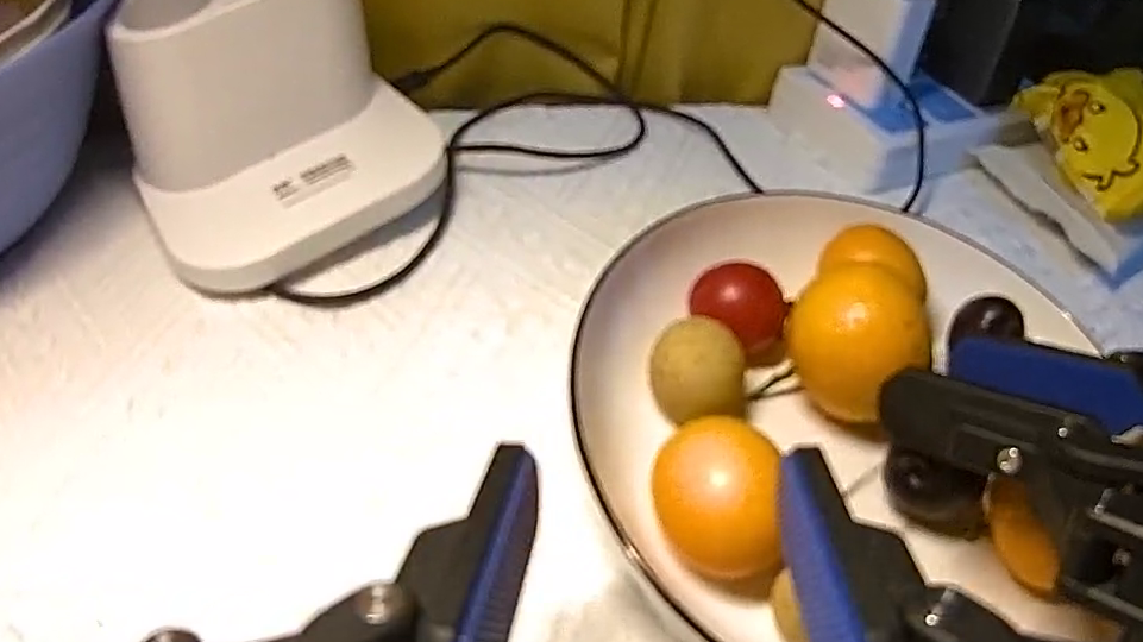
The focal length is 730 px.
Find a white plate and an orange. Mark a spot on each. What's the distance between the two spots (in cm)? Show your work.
White plate: pixel (779, 234), depth ~ 23.6 cm
Orange: pixel (714, 476), depth ~ 14.9 cm
Difference across the image ~ 6.4 cm
Depth difference = 23.6 - 14.9 = 8.7 cm
Total distance = sqrt(difference across the image**2 + depth difference**2) = sqrt(6.4**2 + 8.7**2) = 10.8 cm
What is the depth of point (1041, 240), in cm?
31.1
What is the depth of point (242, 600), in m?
0.133
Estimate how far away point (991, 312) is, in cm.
21.4
